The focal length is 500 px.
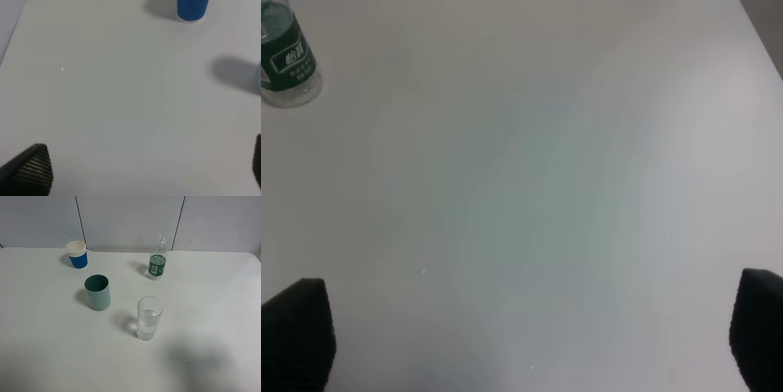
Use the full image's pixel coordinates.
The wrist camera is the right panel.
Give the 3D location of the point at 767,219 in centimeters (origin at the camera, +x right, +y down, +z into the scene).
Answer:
(18.8, 1.8, 38.7)

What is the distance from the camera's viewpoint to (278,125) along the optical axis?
441 millimetres

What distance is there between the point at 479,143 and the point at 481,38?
0.147m

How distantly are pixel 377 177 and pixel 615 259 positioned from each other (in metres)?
0.201

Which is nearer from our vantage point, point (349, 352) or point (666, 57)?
point (349, 352)

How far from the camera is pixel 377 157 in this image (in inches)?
16.56

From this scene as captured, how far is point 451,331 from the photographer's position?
1.084ft

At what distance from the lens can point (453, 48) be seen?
1.662 feet

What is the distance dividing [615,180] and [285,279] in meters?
0.259

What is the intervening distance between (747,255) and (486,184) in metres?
0.205

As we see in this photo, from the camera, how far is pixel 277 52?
0.398m

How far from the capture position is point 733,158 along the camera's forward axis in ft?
1.388

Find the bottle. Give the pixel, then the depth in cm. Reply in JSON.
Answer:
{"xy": [286, 62], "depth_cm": 41.0}

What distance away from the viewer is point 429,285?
0.350 metres

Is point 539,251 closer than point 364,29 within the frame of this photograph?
Yes

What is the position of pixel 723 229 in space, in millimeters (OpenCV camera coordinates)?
(152, 26, 380)

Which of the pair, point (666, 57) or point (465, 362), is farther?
point (666, 57)

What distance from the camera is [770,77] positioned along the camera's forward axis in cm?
48.6
